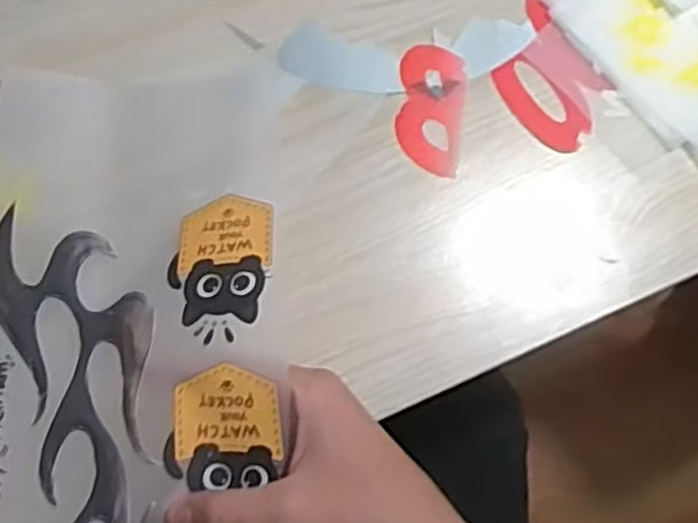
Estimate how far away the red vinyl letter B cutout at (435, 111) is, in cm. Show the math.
Edges: (435, 44), (424, 171)
True span ≈ 7.8 cm
Apparent span = √((435 - 424)² + (171 - 44)²) = 127 px
Focal length ≈ 780 px
Depth = focal length · true span / apparent span = 780 · 7.8 / 127 = 47.9 cm
